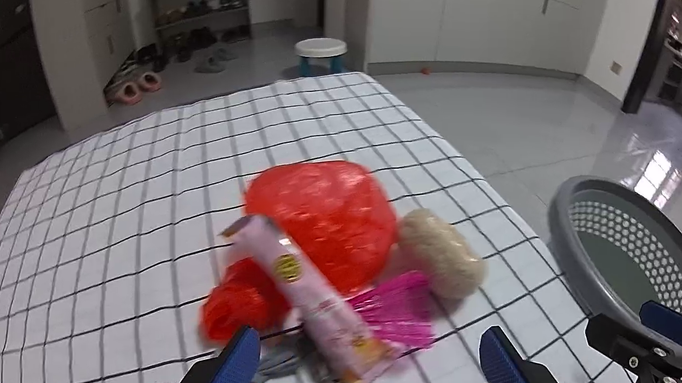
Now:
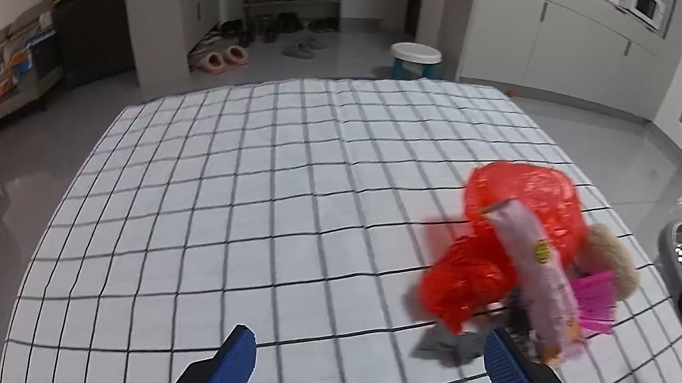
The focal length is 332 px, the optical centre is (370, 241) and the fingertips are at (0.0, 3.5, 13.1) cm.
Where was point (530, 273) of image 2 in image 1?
[287, 293]
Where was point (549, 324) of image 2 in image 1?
[328, 346]
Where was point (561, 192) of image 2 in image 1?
[334, 189]
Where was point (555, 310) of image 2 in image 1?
[325, 331]
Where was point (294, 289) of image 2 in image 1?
[114, 329]
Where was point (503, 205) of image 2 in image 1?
[245, 223]
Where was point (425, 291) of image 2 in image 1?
[203, 321]
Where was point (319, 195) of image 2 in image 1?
[143, 233]
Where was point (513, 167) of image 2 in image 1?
[275, 172]
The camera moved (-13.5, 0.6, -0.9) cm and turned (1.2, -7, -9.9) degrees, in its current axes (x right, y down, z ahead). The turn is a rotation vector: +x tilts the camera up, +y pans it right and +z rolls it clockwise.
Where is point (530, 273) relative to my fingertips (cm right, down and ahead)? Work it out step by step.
In image 1: (287, 293)
Lens distortion: too large to triangulate
Estimated depth ~ 19.8 cm
Right of the camera ~ 10.4 cm
Down from the camera ~ 2.0 cm
From the fingertips = (right, down, depth) - fingertips = (10.4, 2.0, 19.8) - (0.0, 3.5, 13.1) = (10.4, -1.5, 6.7) cm
If I closed now, would that point be between the fingertips? no
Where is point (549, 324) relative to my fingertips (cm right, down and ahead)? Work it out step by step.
In image 1: (328, 346)
Lens distortion: too large to triangulate
Estimated depth ~ 19.9 cm
Right of the camera ~ 12.2 cm
Down from the camera ~ 5.6 cm
From the fingertips = (right, down, depth) - fingertips = (12.2, 5.6, 19.9) - (0.0, 3.5, 13.1) = (12.2, 2.1, 6.8) cm
If I closed now, would that point be between the fingertips? no
